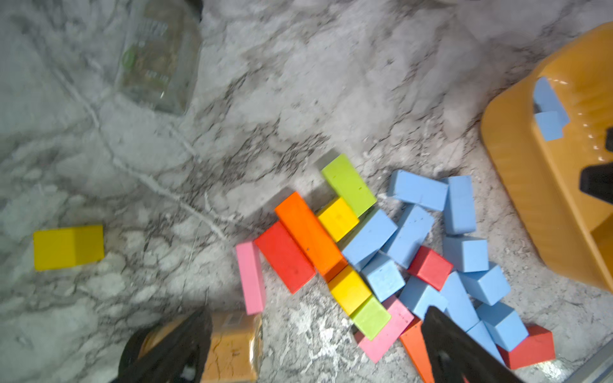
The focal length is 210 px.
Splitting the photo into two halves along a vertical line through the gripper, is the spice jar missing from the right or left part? Right.
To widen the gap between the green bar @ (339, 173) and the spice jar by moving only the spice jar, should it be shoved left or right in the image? Left.
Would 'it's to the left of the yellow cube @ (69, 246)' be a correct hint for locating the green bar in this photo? No.
